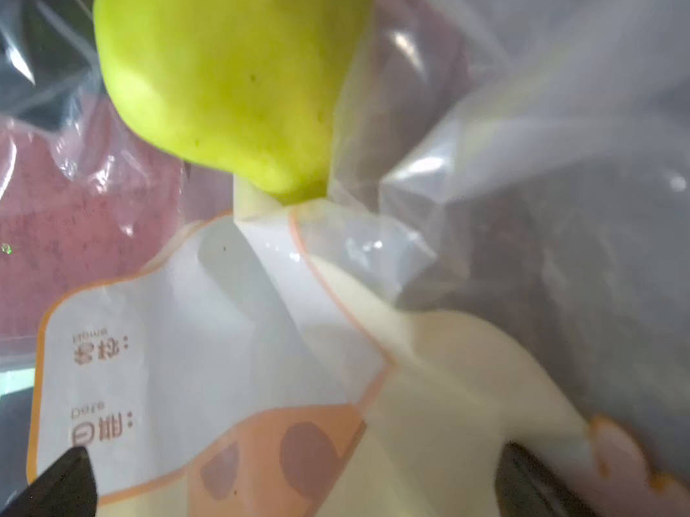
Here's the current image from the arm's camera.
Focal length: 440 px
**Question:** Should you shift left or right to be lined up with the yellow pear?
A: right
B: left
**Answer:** B

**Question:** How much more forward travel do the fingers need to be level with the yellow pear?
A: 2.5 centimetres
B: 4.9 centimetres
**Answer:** B

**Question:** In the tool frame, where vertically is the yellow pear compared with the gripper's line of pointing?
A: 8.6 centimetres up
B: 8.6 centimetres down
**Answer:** A

